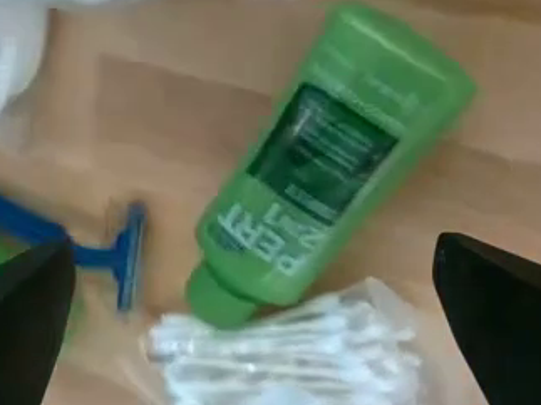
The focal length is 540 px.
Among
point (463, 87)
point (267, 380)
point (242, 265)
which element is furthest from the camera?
point (267, 380)

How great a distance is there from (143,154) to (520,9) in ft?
0.369

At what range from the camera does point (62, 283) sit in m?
0.097

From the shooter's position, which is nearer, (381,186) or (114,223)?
(381,186)

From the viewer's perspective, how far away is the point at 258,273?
0.144 meters

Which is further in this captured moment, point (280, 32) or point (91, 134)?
point (91, 134)

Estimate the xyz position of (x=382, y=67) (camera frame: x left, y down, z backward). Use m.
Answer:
(-0.023, -0.028, -0.116)

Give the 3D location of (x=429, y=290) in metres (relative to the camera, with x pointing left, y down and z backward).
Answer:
(-0.045, 0.025, -0.164)

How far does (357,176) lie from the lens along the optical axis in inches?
4.98

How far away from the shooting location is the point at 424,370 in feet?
0.570

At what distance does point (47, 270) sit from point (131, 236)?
9.6 cm

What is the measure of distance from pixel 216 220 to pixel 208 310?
1.37 inches

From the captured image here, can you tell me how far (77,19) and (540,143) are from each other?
0.134 m

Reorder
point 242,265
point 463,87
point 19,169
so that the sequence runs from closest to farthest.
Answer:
1. point 463,87
2. point 242,265
3. point 19,169

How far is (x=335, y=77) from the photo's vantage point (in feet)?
0.390

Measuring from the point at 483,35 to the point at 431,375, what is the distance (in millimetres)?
102

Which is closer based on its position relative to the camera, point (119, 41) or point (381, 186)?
point (381, 186)

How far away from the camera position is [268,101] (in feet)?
0.509

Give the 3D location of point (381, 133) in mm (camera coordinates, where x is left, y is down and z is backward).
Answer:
(-24, -15, -121)

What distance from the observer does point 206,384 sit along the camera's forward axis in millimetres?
181

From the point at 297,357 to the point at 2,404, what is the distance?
10.4 cm

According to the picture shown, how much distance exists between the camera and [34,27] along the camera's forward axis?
0.505 ft

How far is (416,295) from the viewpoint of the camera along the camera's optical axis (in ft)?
0.545
